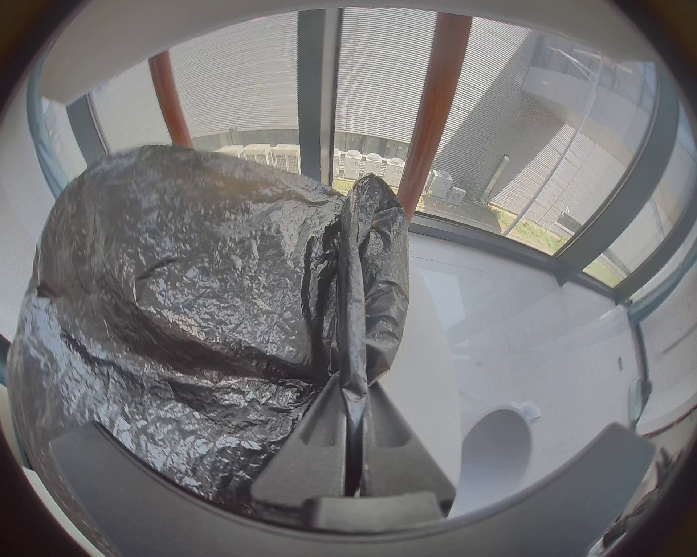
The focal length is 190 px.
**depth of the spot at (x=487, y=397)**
471 millimetres

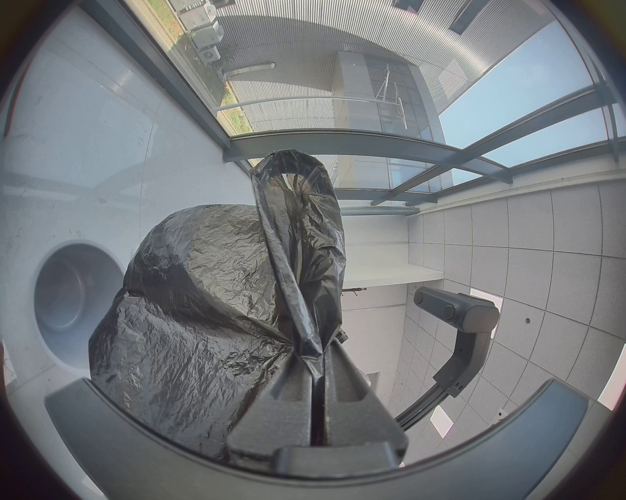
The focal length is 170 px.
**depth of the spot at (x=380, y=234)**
3485 millimetres

